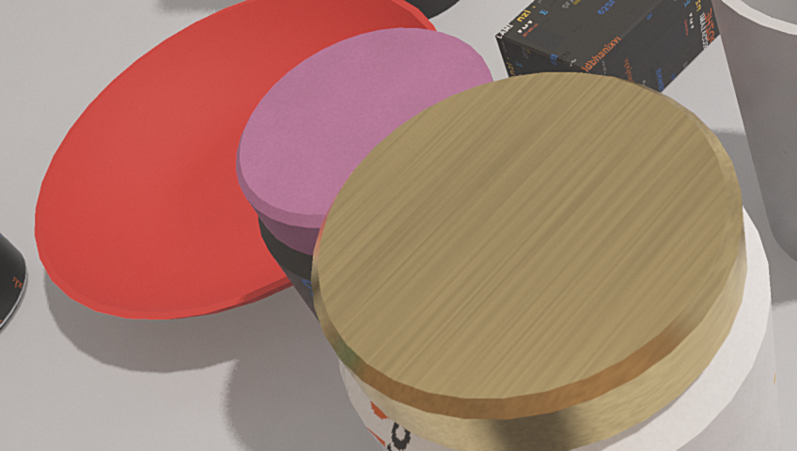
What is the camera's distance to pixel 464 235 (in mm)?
139

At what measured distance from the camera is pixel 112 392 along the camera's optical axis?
345 millimetres

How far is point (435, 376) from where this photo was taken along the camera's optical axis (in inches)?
4.92

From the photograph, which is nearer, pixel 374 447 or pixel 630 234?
pixel 630 234

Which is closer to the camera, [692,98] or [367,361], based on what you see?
[367,361]

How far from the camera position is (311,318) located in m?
0.335

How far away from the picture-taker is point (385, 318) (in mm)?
134

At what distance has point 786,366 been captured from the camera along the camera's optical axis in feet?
0.866

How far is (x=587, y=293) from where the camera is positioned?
125 millimetres

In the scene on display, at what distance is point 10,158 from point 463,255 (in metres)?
0.396

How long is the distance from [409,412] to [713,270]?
0.045 m

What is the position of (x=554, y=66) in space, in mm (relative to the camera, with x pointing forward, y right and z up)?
(325, 55, 56)

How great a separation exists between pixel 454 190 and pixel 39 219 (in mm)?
272

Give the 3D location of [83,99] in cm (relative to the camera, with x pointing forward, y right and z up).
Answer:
(48.4, -16.6, 6.6)

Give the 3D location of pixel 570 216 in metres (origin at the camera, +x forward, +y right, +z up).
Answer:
(0.135, 0.025, 0.001)

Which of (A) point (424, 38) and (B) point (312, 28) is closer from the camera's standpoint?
(A) point (424, 38)

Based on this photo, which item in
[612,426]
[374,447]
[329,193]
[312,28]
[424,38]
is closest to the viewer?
[612,426]

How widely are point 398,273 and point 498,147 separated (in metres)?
0.027

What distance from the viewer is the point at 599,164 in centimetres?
13.9

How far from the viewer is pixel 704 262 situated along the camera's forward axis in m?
0.122

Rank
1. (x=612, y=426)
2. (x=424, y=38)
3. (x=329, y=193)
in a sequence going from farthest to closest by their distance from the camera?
1. (x=424, y=38)
2. (x=329, y=193)
3. (x=612, y=426)

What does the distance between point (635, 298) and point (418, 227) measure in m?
0.037

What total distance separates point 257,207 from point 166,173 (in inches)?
8.41
